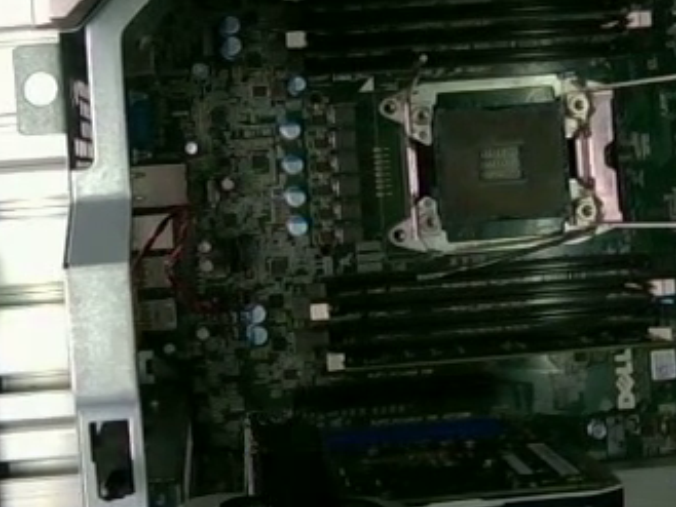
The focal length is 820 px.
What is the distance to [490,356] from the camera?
36.8 centimetres

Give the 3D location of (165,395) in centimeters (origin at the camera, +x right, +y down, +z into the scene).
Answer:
(-7.0, 5.7, 33.0)

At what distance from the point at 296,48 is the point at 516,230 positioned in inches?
4.94

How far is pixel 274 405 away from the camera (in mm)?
362

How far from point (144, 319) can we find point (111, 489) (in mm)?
135

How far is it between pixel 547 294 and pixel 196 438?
166 millimetres

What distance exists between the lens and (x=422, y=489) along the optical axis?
0.311 metres

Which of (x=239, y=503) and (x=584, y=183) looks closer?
(x=239, y=503)

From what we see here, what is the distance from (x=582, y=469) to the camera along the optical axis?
0.324 meters

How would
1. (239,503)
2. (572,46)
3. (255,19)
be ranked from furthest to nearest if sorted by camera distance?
(572,46)
(255,19)
(239,503)

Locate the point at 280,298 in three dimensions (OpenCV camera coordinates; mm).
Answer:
(-26, 19, 357)

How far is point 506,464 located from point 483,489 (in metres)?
0.022

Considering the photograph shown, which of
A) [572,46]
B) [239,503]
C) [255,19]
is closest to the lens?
[239,503]

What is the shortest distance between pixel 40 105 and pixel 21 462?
217mm

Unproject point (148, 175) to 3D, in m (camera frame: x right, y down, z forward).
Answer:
(-0.075, -0.031, 0.316)

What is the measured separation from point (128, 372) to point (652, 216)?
0.872 ft

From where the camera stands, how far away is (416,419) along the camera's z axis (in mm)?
372

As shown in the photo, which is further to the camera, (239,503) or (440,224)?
(440,224)

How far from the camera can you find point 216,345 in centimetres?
35.5

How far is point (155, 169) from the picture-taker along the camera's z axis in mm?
316

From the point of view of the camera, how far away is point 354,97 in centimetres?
35.5

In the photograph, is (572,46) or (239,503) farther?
(572,46)

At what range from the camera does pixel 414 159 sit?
0.356 meters
